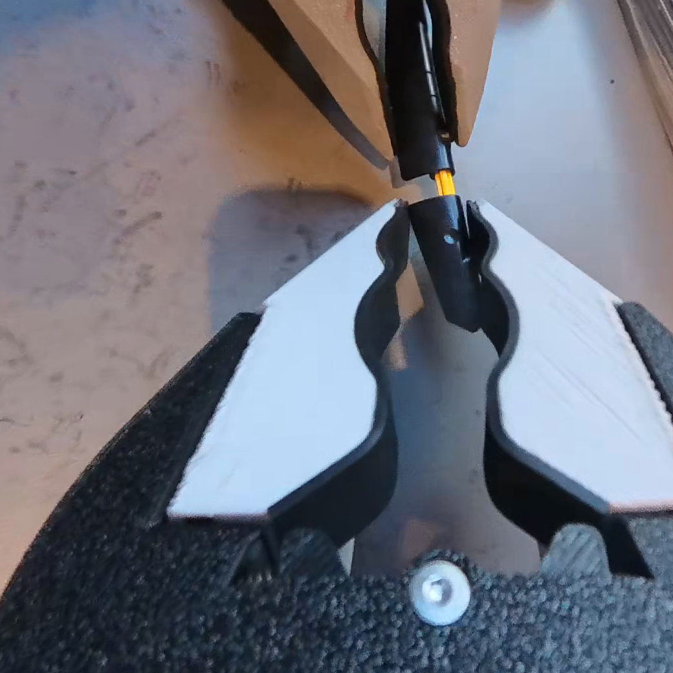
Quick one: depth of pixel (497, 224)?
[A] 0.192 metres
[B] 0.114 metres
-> [B]
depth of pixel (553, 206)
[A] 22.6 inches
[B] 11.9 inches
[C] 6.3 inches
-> [C]
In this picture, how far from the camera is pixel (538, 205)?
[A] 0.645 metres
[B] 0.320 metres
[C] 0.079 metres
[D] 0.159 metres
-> [D]
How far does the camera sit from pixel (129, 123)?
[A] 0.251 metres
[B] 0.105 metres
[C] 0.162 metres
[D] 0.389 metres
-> [C]
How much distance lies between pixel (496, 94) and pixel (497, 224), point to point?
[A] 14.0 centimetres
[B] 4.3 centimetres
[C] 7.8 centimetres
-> [C]
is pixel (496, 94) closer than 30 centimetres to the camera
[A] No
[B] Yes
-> [B]
